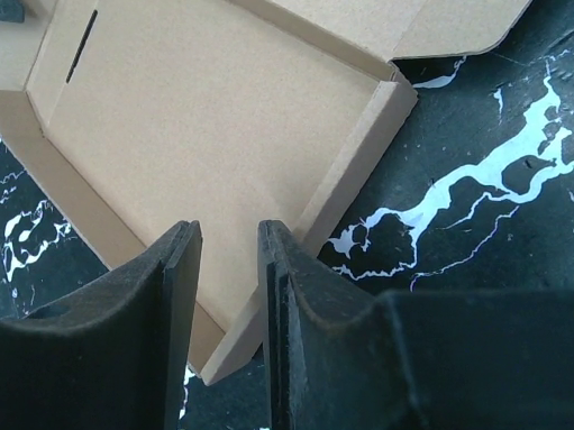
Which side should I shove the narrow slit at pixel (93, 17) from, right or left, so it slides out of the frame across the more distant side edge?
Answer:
Left.
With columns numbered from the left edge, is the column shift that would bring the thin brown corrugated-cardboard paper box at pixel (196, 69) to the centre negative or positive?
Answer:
Positive.
